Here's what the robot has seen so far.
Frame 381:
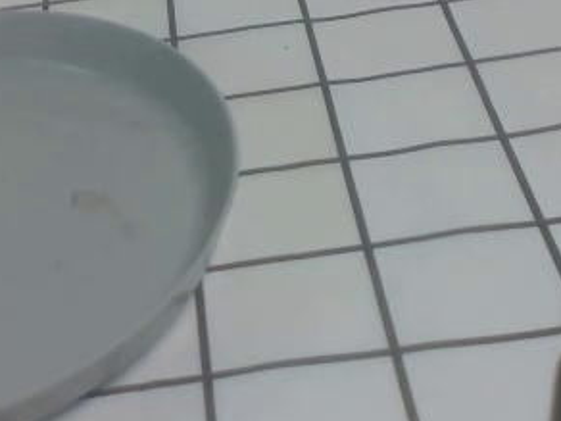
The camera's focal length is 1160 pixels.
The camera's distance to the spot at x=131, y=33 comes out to 0.41 m.
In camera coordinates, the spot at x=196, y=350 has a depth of 0.31 m.
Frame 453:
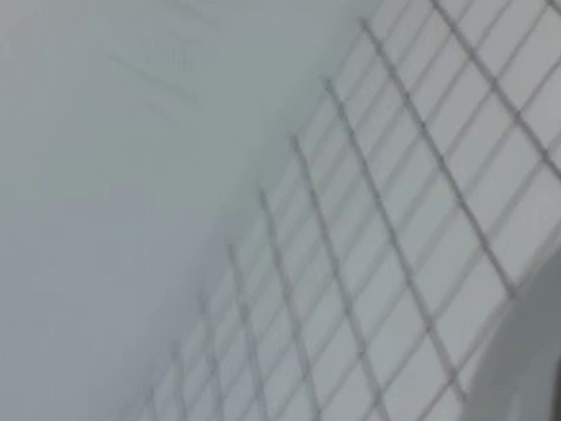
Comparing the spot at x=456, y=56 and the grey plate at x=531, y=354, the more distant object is the spot at x=456, y=56.
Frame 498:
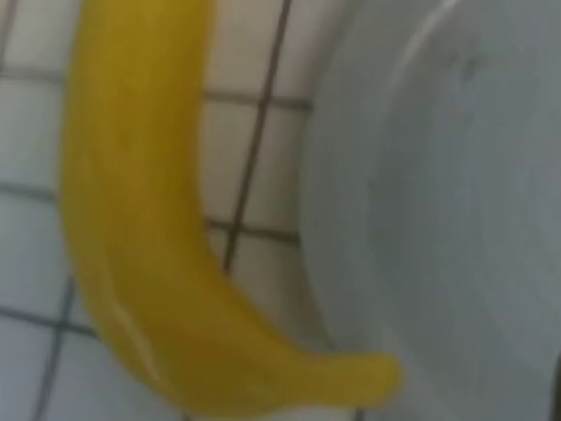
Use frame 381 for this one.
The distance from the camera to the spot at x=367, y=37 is 0.42 m.
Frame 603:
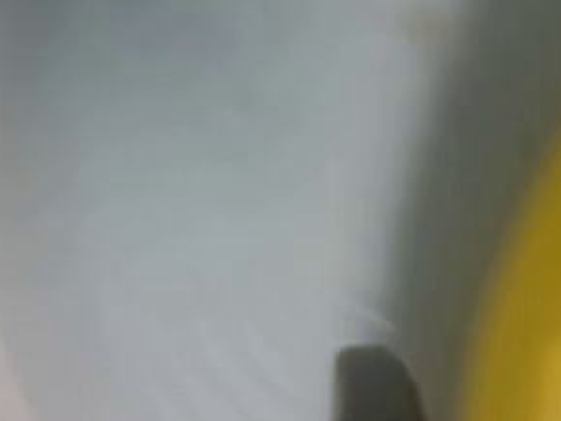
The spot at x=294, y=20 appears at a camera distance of 0.21 m.
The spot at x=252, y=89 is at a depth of 0.21 m.
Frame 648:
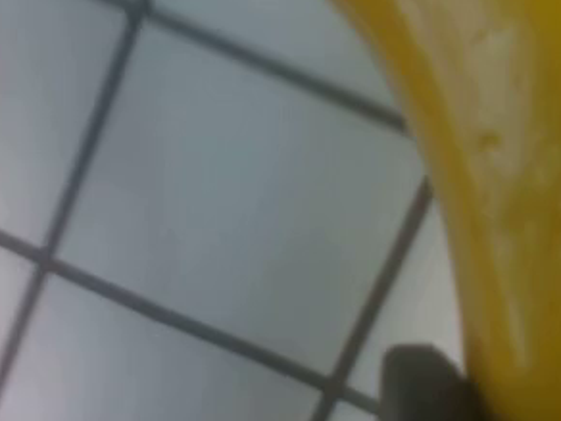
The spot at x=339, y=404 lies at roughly 0.18 m from the camera.
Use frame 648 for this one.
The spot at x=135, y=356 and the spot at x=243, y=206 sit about 0.03 m from each other.
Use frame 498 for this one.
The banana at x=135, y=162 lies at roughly 0.31 m from the camera.
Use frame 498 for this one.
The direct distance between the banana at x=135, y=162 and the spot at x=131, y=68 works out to 0.03 m.
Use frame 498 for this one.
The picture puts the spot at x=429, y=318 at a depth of 0.31 m.
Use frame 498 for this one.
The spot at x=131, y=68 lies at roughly 0.32 m from the camera.
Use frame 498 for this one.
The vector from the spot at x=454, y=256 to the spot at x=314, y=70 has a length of 0.07 m.
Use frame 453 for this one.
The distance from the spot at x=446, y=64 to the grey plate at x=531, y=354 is 0.25 m.
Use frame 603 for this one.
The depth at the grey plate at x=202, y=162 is 0.21 m.
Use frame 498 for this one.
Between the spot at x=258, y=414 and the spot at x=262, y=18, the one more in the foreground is the spot at x=258, y=414.
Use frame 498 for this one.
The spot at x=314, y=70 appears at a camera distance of 0.33 m.
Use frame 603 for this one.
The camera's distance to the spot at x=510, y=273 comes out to 0.20 m.
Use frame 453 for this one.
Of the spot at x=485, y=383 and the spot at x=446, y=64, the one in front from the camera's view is the spot at x=485, y=383.
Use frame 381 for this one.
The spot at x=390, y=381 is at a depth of 0.30 m.
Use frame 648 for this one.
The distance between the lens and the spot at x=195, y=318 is 0.18 m.
